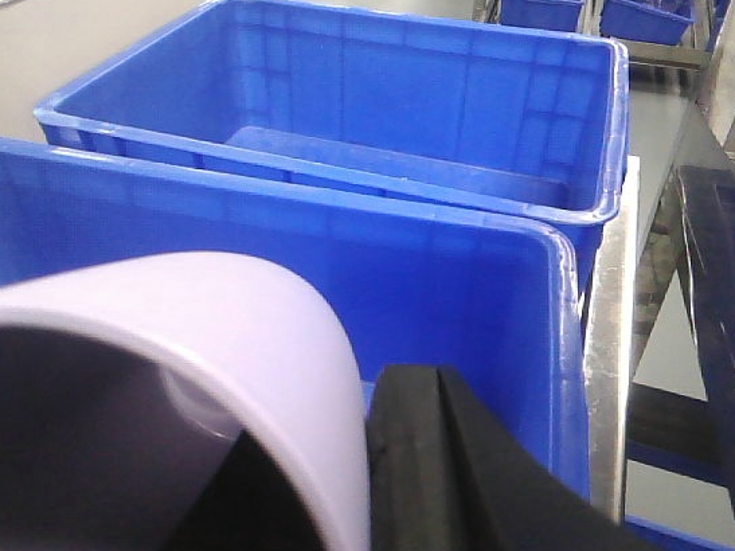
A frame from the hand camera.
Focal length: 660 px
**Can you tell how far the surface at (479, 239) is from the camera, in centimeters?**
It's roughly 39.4 centimeters from the lens.

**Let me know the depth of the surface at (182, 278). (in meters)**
Around 0.108 meters.

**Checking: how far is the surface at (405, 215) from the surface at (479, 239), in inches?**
Best guess: 1.8 inches.

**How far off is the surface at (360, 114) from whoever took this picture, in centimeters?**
It's 73.8 centimeters away.

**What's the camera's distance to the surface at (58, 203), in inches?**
18.0 inches or so.

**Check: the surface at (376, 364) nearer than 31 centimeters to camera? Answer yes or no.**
No.

